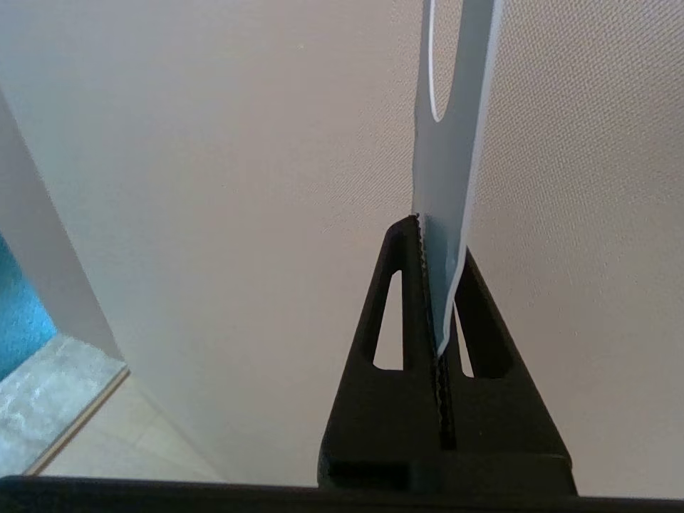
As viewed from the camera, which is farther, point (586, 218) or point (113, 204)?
point (113, 204)

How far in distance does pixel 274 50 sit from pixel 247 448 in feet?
2.128

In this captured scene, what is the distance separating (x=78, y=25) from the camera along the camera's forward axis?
1.327 feet

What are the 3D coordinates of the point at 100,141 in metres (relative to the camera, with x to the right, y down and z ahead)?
(-0.255, -0.122, 0.507)

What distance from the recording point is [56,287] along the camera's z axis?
1.058 m

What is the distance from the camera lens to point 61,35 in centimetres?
44.0

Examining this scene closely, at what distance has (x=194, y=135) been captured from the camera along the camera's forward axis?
0.367 metres

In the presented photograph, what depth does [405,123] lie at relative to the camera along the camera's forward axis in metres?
0.225

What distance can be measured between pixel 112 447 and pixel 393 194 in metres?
1.042

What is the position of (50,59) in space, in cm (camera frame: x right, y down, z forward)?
(-29.5, -20.0, 49.0)

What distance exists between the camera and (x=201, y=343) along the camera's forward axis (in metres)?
0.625

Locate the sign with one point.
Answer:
[450,164]

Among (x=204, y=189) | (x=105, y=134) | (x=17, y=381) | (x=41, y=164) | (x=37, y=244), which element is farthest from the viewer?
(x=17, y=381)

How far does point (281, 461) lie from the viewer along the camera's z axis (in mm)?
667

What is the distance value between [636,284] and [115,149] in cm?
48.2

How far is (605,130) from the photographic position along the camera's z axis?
6.46 inches

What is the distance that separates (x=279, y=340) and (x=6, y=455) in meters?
0.897

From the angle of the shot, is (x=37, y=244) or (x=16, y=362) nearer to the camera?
(x=37, y=244)
